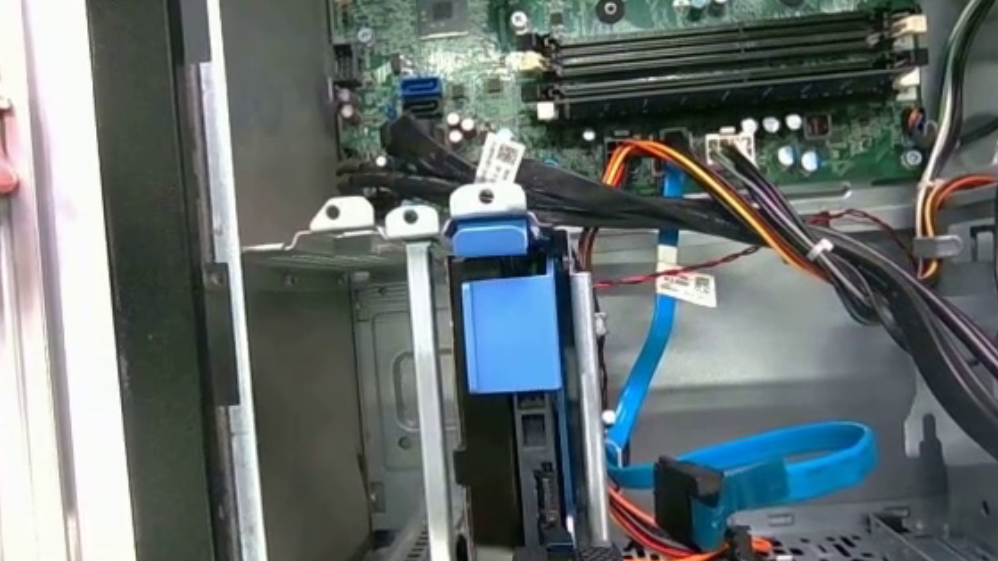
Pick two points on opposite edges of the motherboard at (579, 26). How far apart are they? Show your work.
Actual size ≈ 24.1 cm
Opposite edges: (331, 26), (923, 26)
Size in the image = 923 - 331 = 592 px
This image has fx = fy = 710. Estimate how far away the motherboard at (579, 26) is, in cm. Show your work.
Depth = focal length × actual size / size in the image = 710 × 24.1 / 592 = 28.9 cm
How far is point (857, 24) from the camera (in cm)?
28.4
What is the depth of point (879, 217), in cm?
29.8
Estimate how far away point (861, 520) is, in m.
0.309
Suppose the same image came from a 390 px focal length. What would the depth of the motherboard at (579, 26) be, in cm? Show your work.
Depth = focal length × actual size / size in the image = 390 × 24.1 / 592 = 15.9 cm
